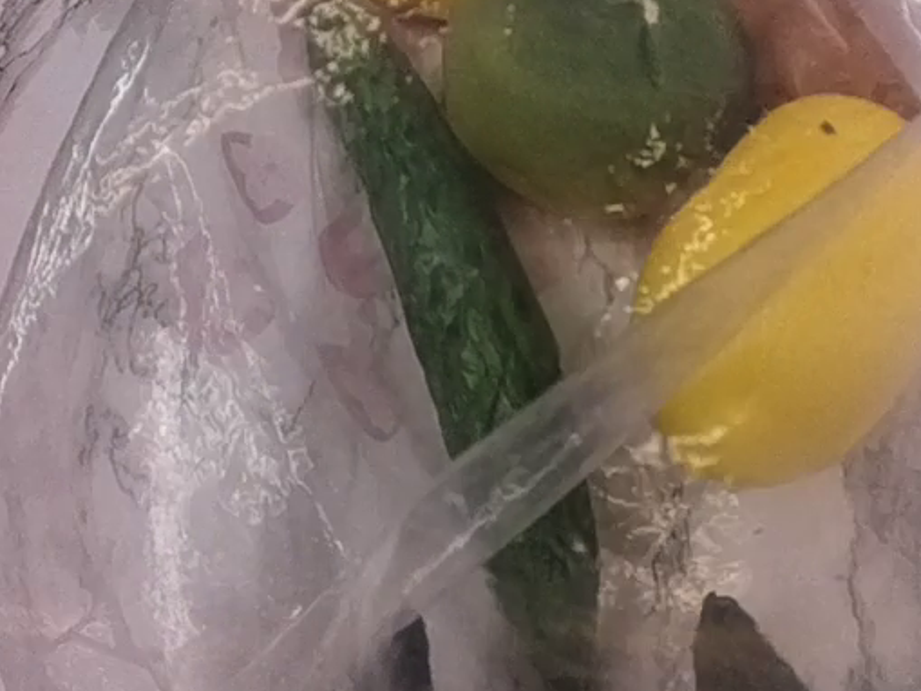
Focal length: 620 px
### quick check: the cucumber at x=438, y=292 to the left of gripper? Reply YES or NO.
YES.

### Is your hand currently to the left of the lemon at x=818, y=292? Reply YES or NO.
YES.

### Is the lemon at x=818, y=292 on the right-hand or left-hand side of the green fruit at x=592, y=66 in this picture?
Right.

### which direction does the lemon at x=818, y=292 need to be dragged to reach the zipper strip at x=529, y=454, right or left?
Left.

